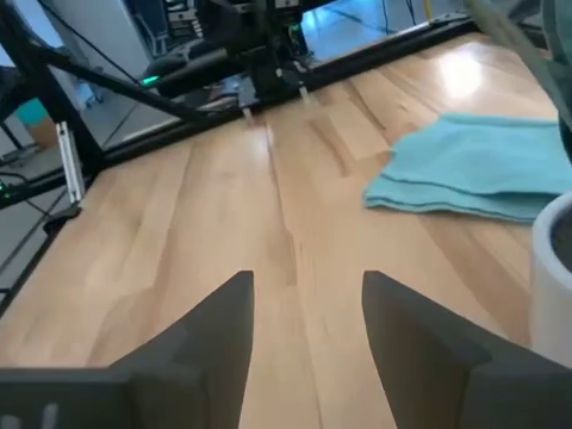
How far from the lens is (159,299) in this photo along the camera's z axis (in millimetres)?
353

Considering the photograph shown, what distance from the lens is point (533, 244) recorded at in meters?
0.177

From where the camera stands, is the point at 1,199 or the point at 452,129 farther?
the point at 1,199

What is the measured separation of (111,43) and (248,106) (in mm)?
5209

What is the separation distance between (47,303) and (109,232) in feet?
0.389

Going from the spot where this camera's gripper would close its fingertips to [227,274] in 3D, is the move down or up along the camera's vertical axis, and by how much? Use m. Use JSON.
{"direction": "down", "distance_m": 0.036}

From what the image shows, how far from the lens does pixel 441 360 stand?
6.7 cm

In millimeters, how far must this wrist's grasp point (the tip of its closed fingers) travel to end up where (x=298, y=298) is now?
194

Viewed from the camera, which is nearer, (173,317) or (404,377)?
(404,377)

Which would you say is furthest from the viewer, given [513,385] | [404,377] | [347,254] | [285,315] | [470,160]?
[470,160]

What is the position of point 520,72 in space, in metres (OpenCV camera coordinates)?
(0.293, -0.179, 0.487)

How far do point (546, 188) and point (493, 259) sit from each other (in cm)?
7.0

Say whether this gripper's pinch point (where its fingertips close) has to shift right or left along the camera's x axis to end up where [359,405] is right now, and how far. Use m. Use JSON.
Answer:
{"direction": "right", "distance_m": 0.033}

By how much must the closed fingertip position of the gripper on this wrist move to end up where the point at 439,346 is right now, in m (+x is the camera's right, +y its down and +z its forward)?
(0.019, 0.004, -0.042)

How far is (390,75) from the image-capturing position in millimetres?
629

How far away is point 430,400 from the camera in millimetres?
71

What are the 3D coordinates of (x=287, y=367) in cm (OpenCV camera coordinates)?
(0.1, 10.0, 25.1)

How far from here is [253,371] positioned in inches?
10.11

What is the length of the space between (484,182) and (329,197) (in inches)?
5.60

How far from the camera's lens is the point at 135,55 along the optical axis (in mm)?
5086

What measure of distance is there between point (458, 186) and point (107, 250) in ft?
1.287

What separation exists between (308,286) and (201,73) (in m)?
0.839

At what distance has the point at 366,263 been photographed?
11.97 inches

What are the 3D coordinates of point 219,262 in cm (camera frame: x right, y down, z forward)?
(-6.4, 4.6, 36.9)

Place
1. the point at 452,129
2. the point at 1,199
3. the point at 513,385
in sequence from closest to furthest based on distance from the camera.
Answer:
the point at 513,385 → the point at 452,129 → the point at 1,199

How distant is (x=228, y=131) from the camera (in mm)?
672

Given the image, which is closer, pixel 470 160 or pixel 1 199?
pixel 470 160
